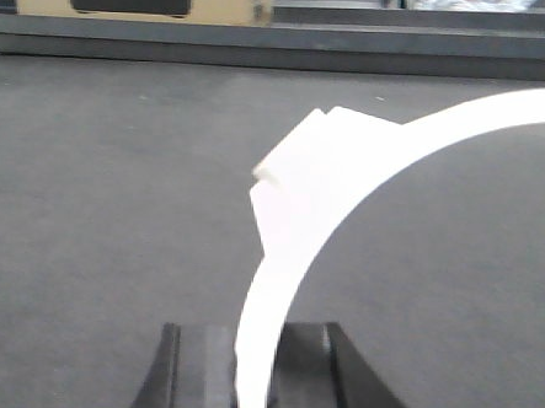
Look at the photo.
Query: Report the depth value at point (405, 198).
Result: about 73.0 cm
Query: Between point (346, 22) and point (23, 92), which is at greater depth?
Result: point (346, 22)
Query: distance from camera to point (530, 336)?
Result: about 54.9 cm
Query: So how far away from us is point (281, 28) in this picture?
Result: about 110.2 cm
